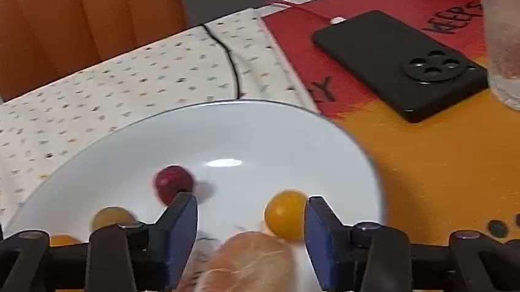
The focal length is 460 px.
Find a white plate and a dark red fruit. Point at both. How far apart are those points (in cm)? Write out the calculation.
White plate: pixel (244, 151), depth ≈ 27.8 cm
Dark red fruit: pixel (172, 179), depth ≈ 26.3 cm
Gap in the image plane ≈ 4.4 cm
Depth gap = 27.8 - 26.3 = 1.5 cm
Distance = sqrt(gap in the image plane^2 + depth gap^2) = sqrt(4.4^2 + 1.5^2) = 4.6 cm
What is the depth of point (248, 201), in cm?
25.5
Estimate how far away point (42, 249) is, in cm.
8.1
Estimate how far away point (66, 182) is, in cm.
27.6
